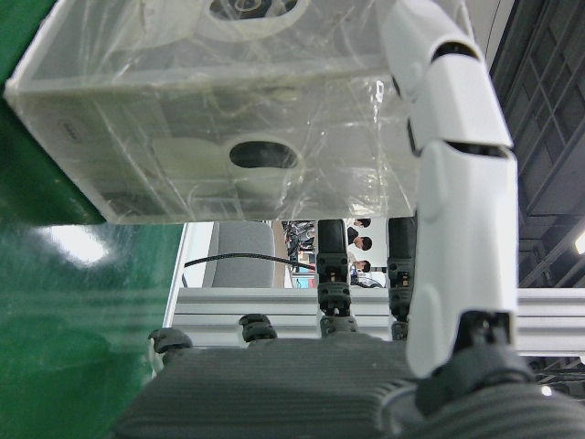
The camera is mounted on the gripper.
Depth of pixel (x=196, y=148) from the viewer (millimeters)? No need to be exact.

Around 166 mm

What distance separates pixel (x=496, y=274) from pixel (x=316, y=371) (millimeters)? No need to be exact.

Around 41 mm

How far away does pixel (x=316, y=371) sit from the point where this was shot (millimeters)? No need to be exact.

Around 90 mm

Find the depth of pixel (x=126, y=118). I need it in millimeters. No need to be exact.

Around 152 mm

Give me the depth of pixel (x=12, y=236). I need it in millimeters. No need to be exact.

Around 161 mm

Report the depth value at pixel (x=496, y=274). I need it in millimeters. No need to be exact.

Around 73 mm

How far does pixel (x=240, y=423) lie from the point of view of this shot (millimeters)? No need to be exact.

Around 76 mm

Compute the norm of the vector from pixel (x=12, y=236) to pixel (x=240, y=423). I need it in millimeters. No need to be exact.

Around 133 mm

